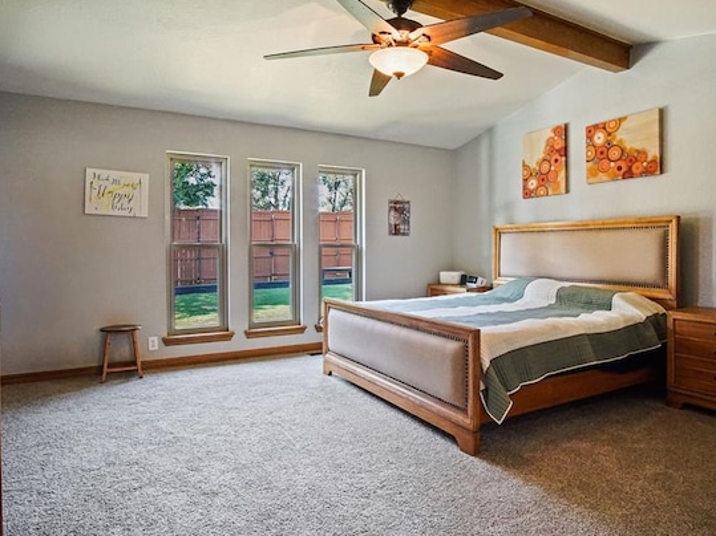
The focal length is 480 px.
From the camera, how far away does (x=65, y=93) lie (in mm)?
4140

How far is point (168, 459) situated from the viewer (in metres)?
2.63

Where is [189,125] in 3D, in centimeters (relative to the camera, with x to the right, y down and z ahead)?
(-163, -138, 470)

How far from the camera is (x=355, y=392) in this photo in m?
3.77

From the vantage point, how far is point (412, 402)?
10.0 feet

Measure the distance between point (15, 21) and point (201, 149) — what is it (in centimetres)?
179

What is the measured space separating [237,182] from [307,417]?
2679 mm

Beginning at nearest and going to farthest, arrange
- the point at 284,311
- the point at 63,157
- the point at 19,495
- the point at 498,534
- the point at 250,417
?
the point at 498,534 → the point at 19,495 → the point at 250,417 → the point at 63,157 → the point at 284,311

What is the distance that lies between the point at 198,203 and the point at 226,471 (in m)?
3.08

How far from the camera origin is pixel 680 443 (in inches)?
106

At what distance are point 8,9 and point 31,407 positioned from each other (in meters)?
2.61

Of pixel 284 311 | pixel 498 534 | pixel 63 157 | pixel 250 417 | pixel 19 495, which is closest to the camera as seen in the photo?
pixel 498 534

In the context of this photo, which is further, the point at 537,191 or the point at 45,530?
the point at 537,191

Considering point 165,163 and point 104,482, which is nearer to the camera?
point 104,482

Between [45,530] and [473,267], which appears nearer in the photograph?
[45,530]

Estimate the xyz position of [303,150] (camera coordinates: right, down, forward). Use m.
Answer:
(-0.59, -1.28, 5.24)

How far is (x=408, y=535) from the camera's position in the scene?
188cm

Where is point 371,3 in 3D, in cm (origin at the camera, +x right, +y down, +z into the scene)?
(9, -178, 320)

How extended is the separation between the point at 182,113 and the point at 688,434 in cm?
479

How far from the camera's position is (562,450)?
2.64m

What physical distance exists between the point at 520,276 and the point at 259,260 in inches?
108

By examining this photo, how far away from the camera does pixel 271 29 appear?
11.1 feet

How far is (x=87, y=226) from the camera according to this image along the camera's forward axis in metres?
4.34
